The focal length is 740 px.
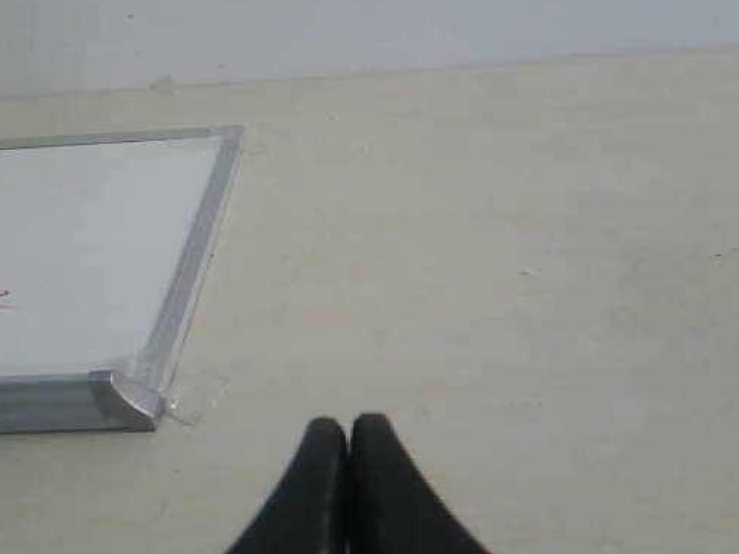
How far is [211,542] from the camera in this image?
29.7 cm

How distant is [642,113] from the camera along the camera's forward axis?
566 millimetres

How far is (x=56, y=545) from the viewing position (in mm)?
300

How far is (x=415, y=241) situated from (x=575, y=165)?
13.8cm

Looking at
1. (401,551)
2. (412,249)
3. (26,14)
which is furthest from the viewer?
(26,14)

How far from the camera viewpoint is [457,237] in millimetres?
453

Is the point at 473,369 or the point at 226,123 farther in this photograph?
the point at 226,123

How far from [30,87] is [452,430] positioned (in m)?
0.541

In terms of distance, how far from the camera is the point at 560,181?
0.496 meters

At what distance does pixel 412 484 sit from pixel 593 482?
23.9 cm

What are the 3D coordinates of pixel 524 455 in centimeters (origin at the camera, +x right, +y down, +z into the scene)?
(6.6, 7.7, 32.1)

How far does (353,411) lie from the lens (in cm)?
34.7

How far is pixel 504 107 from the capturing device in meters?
0.592

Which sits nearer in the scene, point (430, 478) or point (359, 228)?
point (430, 478)

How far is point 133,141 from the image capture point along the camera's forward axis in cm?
58.4

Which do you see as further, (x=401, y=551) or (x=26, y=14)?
(x=26, y=14)

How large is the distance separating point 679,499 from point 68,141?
0.508m

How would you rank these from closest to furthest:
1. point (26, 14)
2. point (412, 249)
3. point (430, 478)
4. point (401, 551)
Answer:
point (401, 551), point (430, 478), point (412, 249), point (26, 14)

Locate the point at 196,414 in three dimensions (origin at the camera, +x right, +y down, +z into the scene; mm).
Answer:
(-83, 66, 352)

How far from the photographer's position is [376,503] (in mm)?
88

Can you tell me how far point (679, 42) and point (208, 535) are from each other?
572mm

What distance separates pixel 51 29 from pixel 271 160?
258mm

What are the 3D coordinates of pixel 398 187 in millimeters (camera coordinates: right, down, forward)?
(20, -61, 503)
